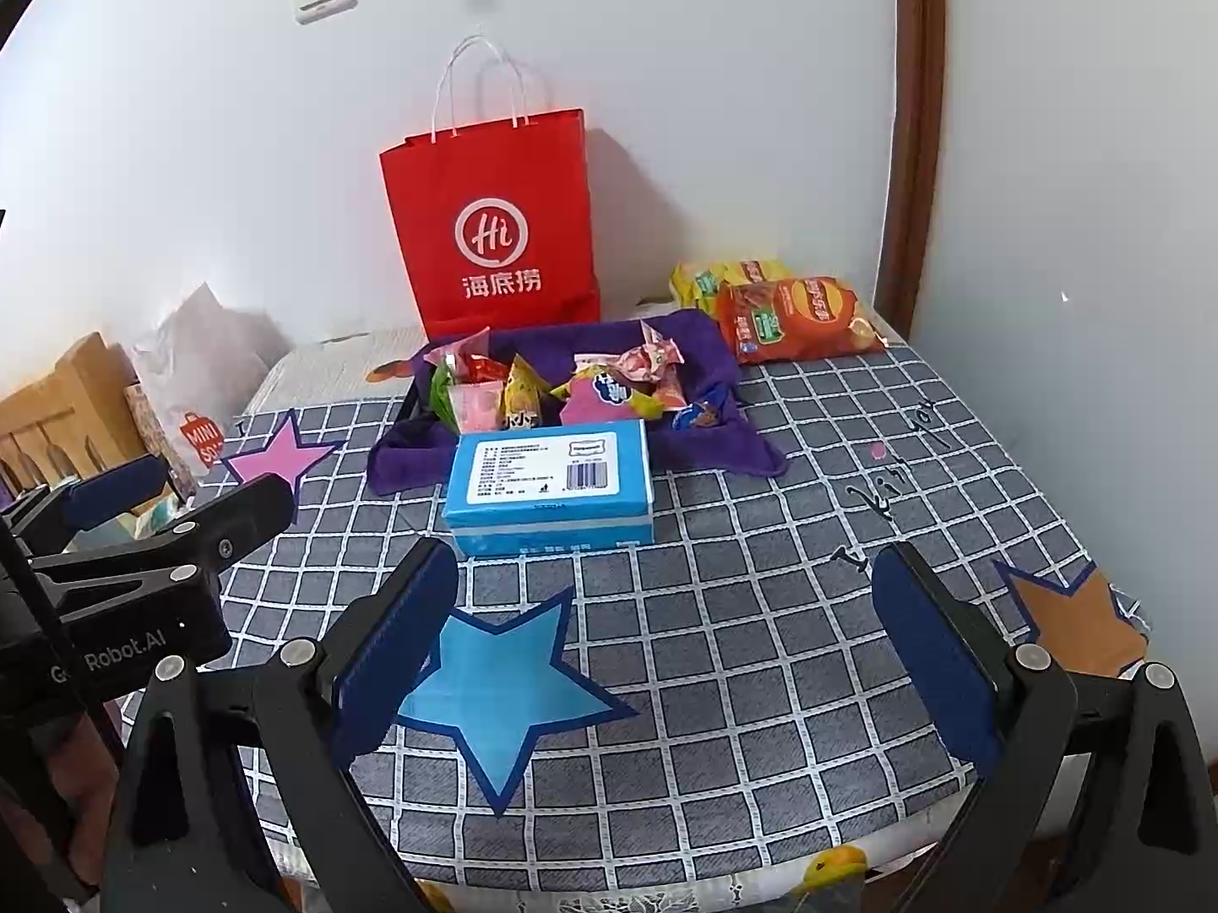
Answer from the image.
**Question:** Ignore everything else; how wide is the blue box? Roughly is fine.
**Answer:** Roughly 10 centimetres.

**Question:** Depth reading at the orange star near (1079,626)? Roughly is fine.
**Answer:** Roughly 28 centimetres.

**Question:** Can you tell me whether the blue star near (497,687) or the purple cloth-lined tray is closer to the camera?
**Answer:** The blue star.

